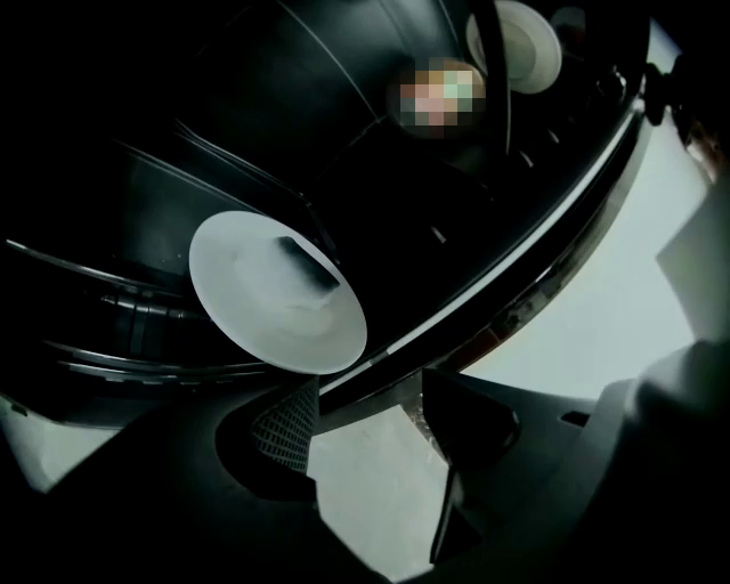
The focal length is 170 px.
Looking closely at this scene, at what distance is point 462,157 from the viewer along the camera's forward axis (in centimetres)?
15.4

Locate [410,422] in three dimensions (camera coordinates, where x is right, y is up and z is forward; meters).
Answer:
(0.148, -0.463, 0.518)

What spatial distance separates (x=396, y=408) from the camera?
528 mm

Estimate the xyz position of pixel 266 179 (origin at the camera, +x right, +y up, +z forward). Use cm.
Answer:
(-16.6, 18.4, 22.8)

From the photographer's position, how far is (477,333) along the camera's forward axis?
0.487ft

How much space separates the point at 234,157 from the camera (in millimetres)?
181

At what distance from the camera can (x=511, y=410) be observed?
0.113 feet

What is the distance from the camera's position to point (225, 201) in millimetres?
130

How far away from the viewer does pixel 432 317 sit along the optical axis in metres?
0.16

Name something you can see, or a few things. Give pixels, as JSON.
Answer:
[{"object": "dark fridge", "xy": [341, 103]}, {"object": "white plate", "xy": [278, 290]}]

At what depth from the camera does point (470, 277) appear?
144mm

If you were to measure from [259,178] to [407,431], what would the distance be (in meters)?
0.77
